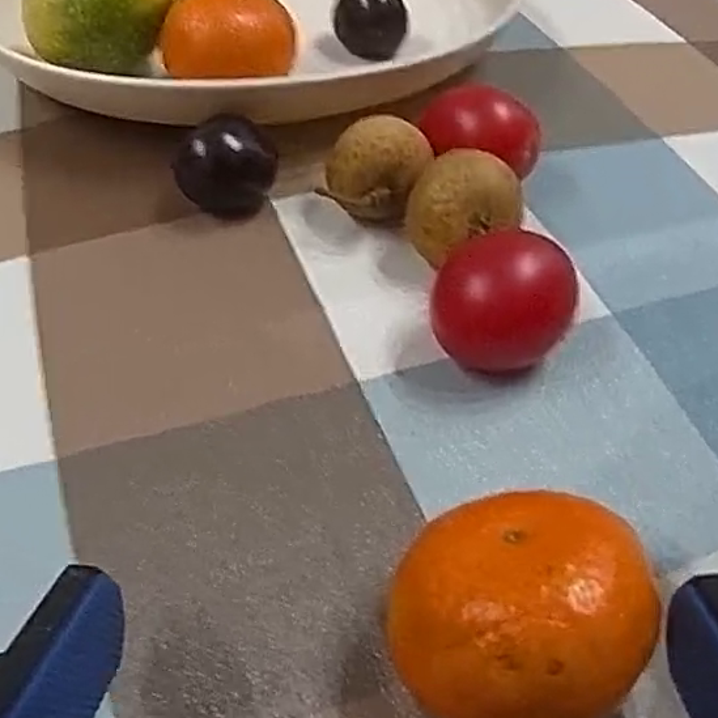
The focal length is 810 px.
From the camera's view, to reach the dark plum, which way must the mandarin travel horizontally?
A. right B. left
B. left
Which way does the dark plum have to go in the picture to reach the red tomato at 502,301? Up or down?
A. down B. up
A. down
Relative to the dark plum, is the red tomato at 502,301 on the left or the right in the image?
A. left B. right
B. right
Is the red tomato at 502,301 less than 2 inches in width?
A. No B. Yes
B. Yes
